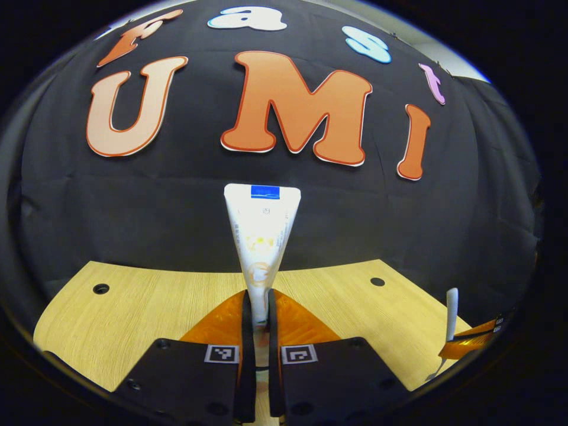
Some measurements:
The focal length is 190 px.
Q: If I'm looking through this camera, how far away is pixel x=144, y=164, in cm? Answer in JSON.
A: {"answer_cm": 34}
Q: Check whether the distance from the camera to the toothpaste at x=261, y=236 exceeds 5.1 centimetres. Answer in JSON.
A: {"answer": true}
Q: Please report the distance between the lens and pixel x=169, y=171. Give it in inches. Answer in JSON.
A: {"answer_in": 15}
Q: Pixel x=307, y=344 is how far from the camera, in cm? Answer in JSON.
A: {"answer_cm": 7}
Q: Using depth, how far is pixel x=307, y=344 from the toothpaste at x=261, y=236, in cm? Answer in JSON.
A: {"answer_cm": 7}
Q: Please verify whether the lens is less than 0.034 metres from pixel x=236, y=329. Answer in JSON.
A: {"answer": false}
